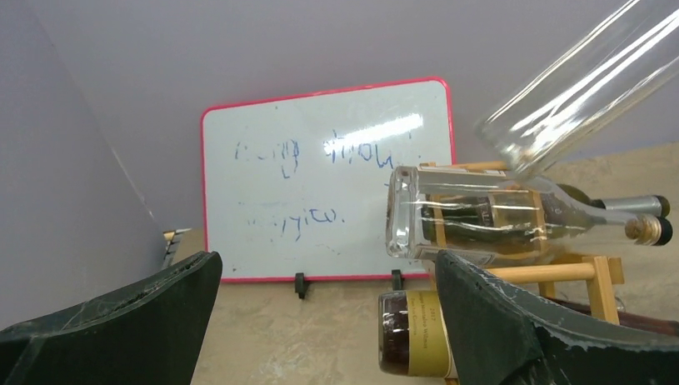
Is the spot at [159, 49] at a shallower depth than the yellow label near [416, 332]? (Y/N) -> N
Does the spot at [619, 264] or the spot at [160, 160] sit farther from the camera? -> spot at [160, 160]
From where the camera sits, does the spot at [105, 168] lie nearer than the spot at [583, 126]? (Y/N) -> N
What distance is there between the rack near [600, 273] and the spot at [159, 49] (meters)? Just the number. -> 0.638
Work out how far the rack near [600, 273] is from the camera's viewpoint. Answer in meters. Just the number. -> 0.254
